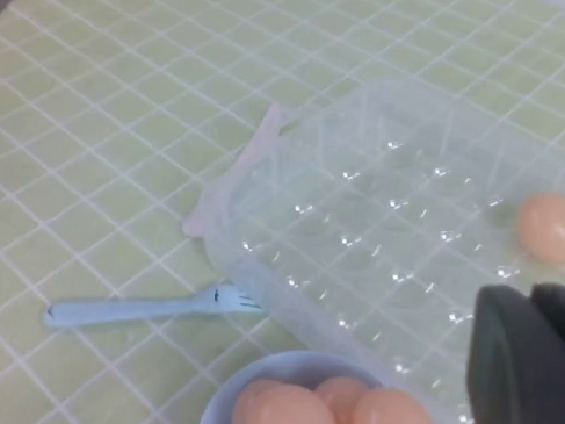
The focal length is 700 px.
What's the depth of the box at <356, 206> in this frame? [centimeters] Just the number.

56.9

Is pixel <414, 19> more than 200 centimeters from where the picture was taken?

nope

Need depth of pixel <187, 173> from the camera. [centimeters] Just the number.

60.3

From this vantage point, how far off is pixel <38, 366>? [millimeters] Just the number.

471

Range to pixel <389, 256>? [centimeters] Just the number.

53.2

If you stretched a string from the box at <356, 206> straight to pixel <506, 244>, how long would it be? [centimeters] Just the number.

11.6

